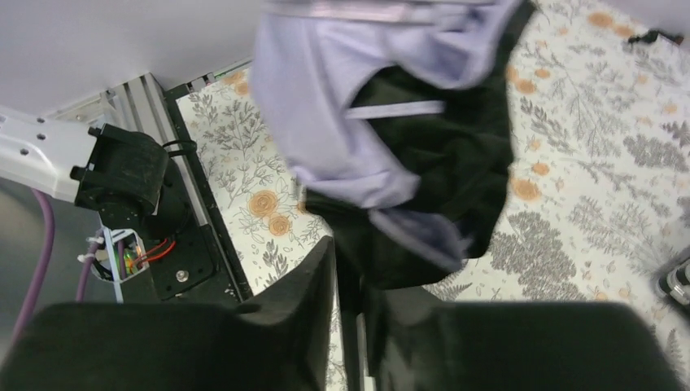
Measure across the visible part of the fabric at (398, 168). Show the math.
Real size: about 5.6 cm
Opposite edges: (390, 25), (405, 285)
Size in the image = sqrt((405 - 390)^2 + (285 - 25)^2) = 260 px
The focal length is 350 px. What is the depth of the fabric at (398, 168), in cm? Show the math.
Distance from the camera = focal length * real size / size in the image = 350 * 5.6 / 260 = 7.5 cm
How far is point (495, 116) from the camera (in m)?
0.068
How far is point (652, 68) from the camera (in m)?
0.506
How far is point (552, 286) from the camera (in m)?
0.375
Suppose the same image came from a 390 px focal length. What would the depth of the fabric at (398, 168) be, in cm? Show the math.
Distance from the camera = focal length * real size / size in the image = 390 * 5.6 / 260 = 8.4 cm
